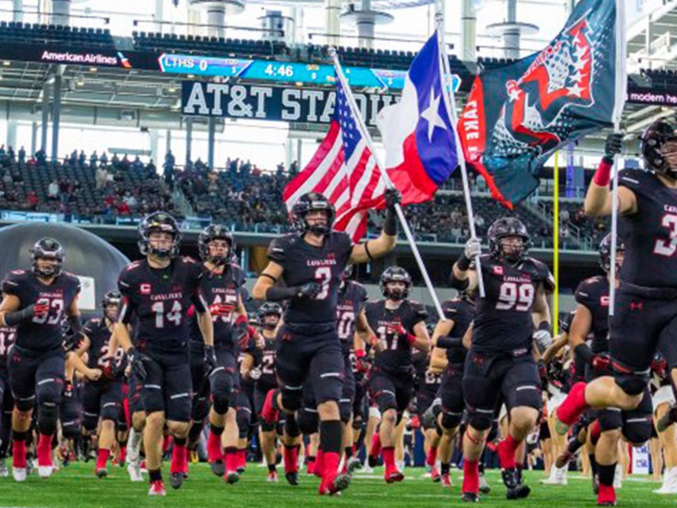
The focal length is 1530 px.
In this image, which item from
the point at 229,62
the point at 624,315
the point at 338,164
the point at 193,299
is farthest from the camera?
the point at 229,62

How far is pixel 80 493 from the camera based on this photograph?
11938 millimetres

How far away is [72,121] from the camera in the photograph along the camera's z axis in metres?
58.3

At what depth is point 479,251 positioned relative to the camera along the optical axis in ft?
37.5

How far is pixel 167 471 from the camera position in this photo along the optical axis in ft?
58.4

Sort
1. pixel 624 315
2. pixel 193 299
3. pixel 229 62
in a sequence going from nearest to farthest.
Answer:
pixel 624 315 → pixel 193 299 → pixel 229 62

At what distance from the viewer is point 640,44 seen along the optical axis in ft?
213

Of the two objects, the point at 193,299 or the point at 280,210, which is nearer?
the point at 193,299

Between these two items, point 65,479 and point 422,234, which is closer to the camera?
point 65,479

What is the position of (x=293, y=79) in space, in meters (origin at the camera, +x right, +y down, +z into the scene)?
(-1.44, -5.56, 48.83)

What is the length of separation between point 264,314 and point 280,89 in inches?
1211

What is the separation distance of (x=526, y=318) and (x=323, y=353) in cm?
164

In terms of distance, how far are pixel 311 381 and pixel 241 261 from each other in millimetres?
40718

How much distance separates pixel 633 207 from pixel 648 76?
1758 inches

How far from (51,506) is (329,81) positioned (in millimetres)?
40078

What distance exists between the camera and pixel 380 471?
20699 millimetres

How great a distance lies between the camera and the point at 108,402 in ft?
58.9

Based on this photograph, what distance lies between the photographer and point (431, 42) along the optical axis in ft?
46.8

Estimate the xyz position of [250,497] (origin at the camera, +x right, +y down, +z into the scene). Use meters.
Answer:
(-0.67, 1.85, 11.62)

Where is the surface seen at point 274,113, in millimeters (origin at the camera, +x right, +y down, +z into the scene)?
(-2063, -4507, 49174)

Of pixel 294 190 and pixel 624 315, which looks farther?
pixel 294 190

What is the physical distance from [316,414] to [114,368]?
4164mm

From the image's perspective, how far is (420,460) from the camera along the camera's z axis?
3302cm
